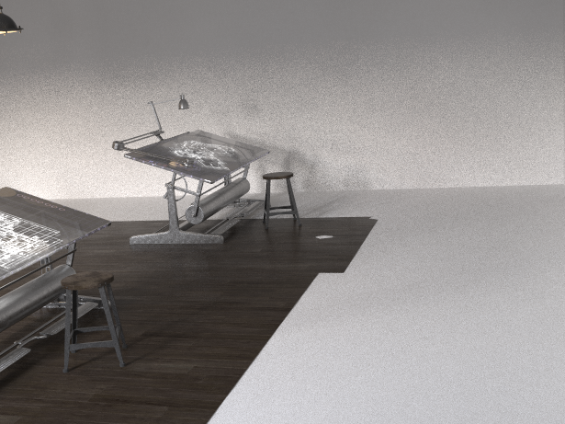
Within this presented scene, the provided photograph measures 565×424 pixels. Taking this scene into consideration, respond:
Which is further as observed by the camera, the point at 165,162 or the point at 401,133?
the point at 401,133

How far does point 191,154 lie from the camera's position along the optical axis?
826 centimetres

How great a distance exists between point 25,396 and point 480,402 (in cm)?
241

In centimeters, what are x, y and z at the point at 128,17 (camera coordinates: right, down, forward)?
(-197, -249, 1026)

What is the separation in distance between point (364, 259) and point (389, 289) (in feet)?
2.85

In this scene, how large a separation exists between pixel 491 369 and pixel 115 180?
7.29 m

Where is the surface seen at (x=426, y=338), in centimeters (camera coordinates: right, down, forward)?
(85, 75, 494)

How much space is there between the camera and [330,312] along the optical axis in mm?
5524

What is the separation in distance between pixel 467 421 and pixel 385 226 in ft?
13.7

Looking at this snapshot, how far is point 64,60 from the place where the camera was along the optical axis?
10603 millimetres

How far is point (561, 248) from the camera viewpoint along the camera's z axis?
6719mm

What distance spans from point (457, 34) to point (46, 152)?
18.3 ft

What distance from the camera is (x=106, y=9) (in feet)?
33.8

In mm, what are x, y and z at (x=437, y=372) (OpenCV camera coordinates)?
(825, 855, 4434)

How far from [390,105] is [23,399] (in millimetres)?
6384

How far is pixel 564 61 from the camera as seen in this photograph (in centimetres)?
897

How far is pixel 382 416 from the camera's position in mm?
3951

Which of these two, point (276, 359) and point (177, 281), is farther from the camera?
point (177, 281)

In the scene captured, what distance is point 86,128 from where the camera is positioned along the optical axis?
35.2 feet

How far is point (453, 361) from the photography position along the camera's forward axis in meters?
4.56

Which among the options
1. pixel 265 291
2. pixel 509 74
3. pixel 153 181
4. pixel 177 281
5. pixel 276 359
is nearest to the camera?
pixel 276 359

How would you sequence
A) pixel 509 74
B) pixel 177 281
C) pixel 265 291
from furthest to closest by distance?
1. pixel 509 74
2. pixel 177 281
3. pixel 265 291

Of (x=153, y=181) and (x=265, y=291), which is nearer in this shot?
(x=265, y=291)
